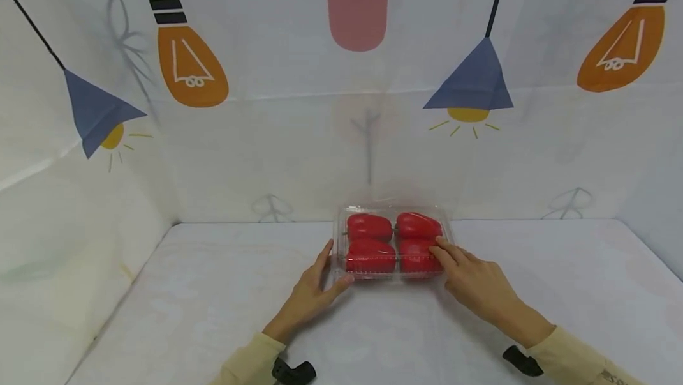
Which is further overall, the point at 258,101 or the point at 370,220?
the point at 370,220

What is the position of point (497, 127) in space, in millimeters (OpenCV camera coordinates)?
(266, -122, 495)

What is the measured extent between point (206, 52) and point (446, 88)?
1.159ft

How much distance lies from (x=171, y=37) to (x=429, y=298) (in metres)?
0.588

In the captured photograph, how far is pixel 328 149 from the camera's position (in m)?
0.536

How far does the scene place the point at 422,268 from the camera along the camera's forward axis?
504mm

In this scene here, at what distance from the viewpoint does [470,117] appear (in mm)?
481

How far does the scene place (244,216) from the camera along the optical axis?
0.652 m

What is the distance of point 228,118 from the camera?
19.59 inches

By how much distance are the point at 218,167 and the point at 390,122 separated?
33.6cm

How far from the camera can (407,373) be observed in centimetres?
40.0

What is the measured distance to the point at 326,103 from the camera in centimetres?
47.4

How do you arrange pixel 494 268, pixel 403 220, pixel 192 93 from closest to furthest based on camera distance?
pixel 494 268 → pixel 192 93 → pixel 403 220

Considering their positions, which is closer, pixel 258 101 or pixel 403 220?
pixel 258 101

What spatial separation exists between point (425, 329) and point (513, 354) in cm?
12.3

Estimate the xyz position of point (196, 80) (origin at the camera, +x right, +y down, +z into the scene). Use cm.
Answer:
(-21.4, -18.4, 44.8)

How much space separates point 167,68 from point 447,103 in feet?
1.402

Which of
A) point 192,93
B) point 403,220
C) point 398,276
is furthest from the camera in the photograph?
point 403,220

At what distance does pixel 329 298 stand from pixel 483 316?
0.740 feet

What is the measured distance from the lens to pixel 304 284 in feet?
1.545

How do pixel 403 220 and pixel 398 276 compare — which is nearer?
pixel 398 276

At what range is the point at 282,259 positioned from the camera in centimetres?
59.0

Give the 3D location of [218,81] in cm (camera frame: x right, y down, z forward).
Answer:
(-18.2, -18.3, 44.9)
